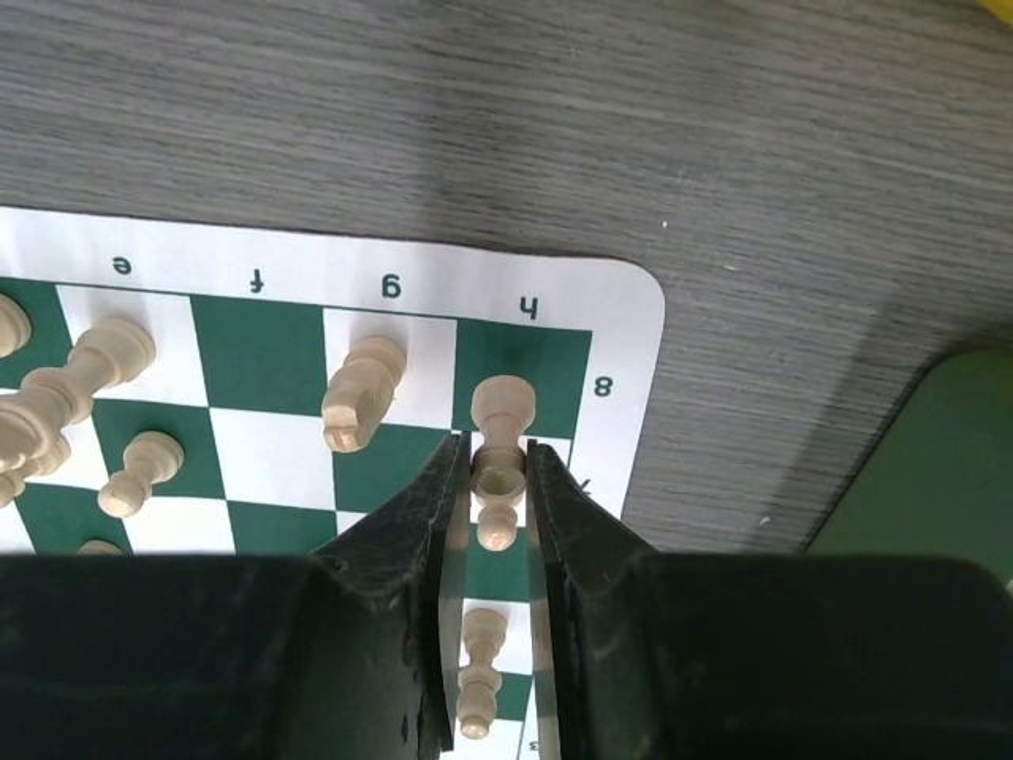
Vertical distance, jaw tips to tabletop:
3.5 cm
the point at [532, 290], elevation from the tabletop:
0.0 cm
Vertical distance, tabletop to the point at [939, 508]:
3.5 cm
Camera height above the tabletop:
15.6 cm
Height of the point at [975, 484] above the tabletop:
3.8 cm
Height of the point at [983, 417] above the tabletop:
2.7 cm
